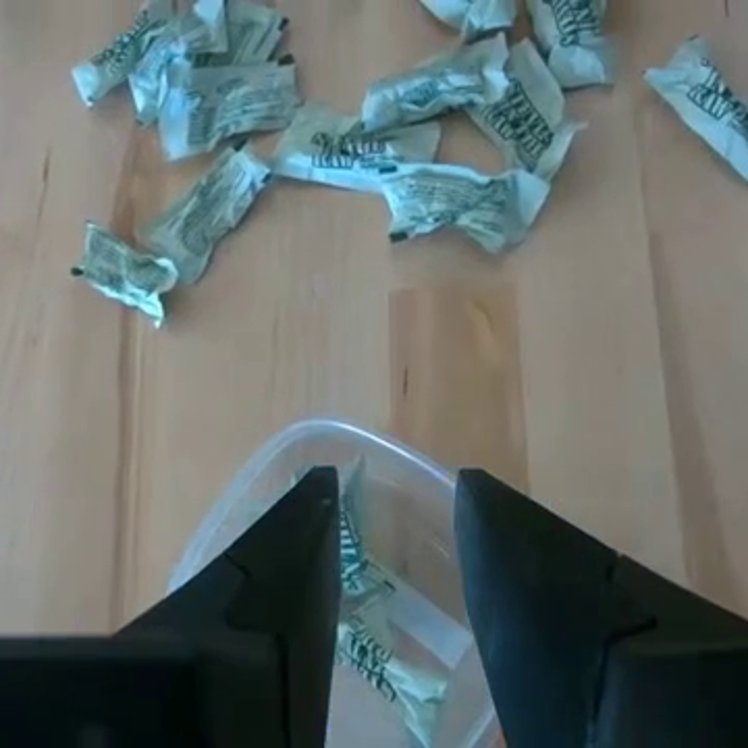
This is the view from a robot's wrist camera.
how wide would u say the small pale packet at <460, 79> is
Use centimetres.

1.9 centimetres

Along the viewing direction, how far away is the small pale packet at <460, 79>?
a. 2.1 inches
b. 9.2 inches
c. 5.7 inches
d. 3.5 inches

b. 9.2 inches

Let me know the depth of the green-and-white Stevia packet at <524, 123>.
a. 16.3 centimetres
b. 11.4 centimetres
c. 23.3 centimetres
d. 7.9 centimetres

c. 23.3 centimetres

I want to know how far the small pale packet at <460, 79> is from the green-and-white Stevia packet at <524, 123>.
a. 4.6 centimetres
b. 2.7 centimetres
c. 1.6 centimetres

b. 2.7 centimetres

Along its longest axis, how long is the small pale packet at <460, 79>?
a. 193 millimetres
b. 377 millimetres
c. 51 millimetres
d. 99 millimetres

c. 51 millimetres

